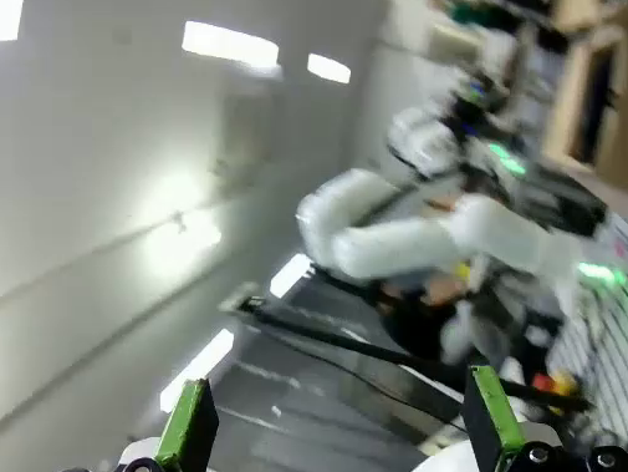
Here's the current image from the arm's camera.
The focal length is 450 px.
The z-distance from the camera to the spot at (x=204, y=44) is 2.47 m.
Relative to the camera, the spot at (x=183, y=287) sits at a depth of 3.07 m.
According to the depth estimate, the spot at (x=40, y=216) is 1.74 m from the camera.
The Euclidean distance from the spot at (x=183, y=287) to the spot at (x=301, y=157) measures 1.95 m.
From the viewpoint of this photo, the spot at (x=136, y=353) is 2.71 m away.
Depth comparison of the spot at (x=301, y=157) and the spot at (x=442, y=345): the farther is the spot at (x=301, y=157).
